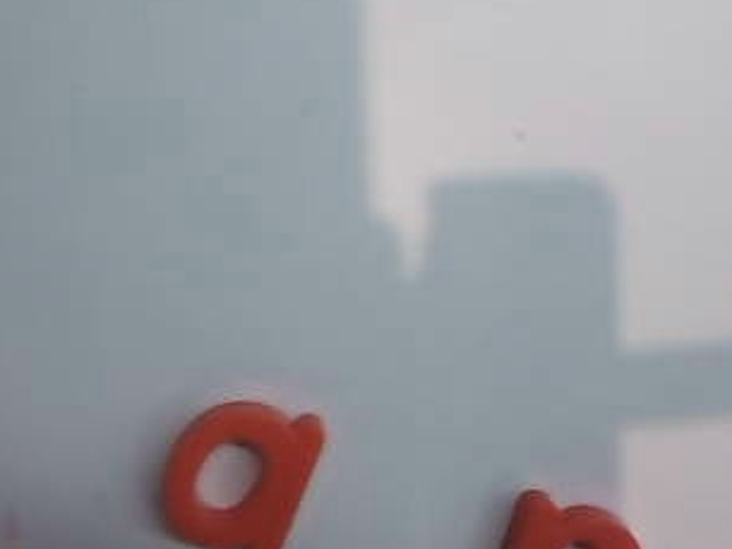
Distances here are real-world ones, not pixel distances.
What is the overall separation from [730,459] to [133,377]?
0.101m

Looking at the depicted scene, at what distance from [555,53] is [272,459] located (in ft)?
0.255

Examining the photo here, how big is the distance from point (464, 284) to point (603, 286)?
24 millimetres

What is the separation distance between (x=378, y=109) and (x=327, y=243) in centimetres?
2.3

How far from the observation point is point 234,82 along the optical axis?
0.540 feet

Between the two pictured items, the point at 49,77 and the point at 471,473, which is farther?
the point at 471,473

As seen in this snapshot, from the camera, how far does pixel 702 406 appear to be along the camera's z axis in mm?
188

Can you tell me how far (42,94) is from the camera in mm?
160

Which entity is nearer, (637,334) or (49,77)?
(49,77)

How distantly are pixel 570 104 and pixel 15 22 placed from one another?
0.086 meters

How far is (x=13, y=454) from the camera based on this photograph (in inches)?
6.66

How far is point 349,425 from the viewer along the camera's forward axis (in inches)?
6.98

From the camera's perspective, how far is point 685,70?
0.177 m

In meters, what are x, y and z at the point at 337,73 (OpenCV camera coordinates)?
(-0.004, -0.031, 0.167)

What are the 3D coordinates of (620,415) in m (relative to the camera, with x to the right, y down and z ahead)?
(0.043, 0.024, 0.185)

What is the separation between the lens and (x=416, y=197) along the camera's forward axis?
0.173 m

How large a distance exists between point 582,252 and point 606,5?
0.040 metres

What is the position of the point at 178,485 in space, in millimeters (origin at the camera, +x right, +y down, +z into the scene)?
(-28, 32, 171)

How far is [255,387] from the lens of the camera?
174 mm

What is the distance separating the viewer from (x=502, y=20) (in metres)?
0.170
